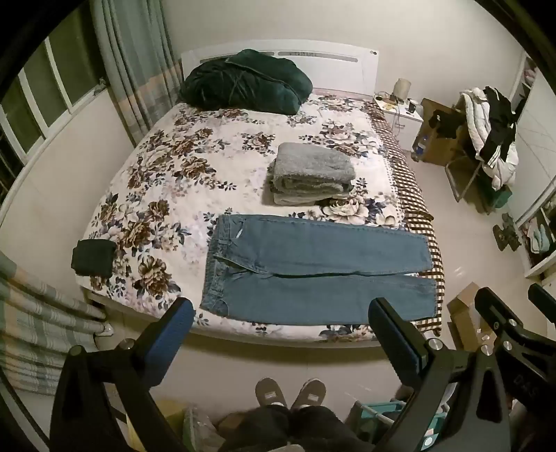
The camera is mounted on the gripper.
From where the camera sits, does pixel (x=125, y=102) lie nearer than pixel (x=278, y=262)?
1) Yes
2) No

2

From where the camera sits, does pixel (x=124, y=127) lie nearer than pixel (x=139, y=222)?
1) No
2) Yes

1

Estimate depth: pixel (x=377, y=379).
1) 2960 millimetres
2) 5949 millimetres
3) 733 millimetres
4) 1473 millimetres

3

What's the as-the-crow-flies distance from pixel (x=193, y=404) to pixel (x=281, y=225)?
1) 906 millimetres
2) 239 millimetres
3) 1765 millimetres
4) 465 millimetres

1

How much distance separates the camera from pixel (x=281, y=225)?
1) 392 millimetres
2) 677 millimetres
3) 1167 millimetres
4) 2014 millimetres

2

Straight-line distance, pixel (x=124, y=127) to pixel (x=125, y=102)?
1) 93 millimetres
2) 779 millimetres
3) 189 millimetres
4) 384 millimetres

3

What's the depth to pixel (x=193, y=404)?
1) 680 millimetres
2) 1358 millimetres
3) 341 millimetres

1

